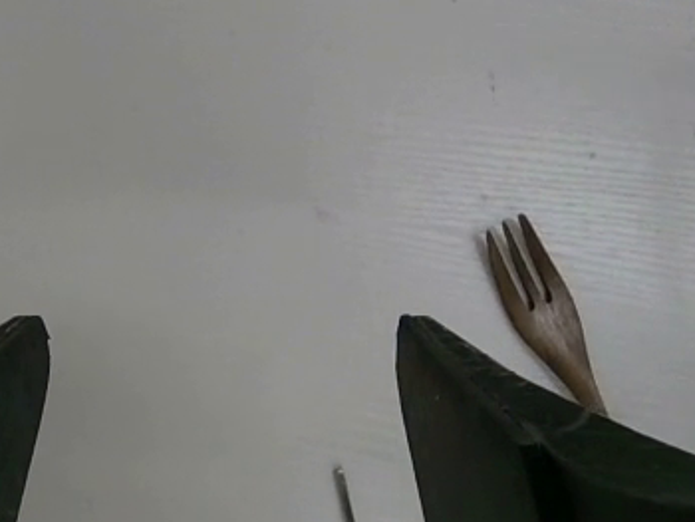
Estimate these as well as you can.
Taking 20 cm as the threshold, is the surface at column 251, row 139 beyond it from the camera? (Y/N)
Y
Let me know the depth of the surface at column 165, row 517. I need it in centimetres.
28.6 cm or so.
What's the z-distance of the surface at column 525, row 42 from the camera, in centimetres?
Somewhere near 30.5 cm.
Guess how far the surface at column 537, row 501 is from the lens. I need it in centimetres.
About 8.0 cm.
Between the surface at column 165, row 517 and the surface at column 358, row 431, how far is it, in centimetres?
Roughly 7.9 cm.
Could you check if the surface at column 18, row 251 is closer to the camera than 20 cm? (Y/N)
N
